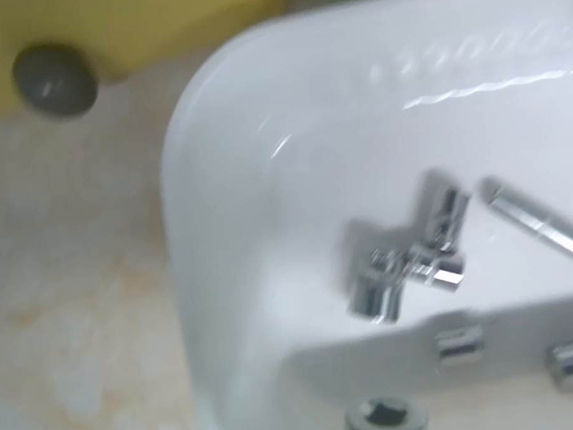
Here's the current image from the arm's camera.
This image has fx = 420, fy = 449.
depth of pixel (x=416, y=258)
Report lengths in centimeters.

18.9 cm

I want the one farther from the camera, pixel (x=216, y=104) or pixel (x=35, y=263).

pixel (x=35, y=263)

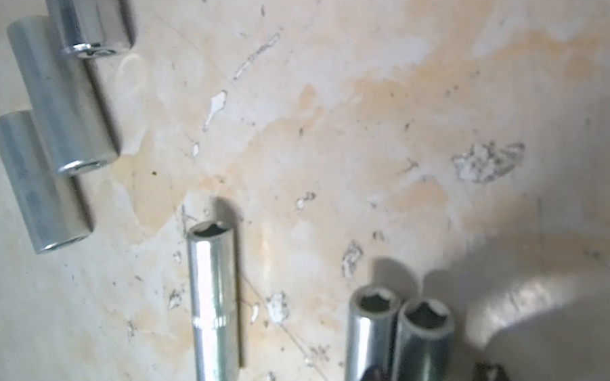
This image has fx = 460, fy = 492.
depth of pixel (x=606, y=121)
Report lengths in centimeters.

6.5 cm

I want the one farther from the camera, pixel (x=497, y=218) or pixel (x=89, y=285).

pixel (x=89, y=285)

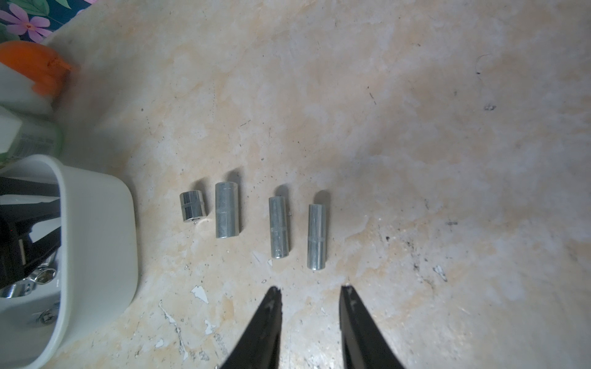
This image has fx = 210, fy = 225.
depth of pixel (x=466, y=296)
Report lengths in centimeters.

14.6 cm

